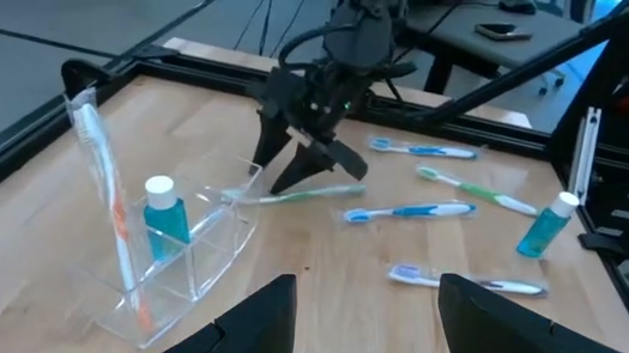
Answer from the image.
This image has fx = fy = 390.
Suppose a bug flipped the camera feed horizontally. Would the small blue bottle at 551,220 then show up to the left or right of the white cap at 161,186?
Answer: left
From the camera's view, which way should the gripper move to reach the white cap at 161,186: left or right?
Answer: left
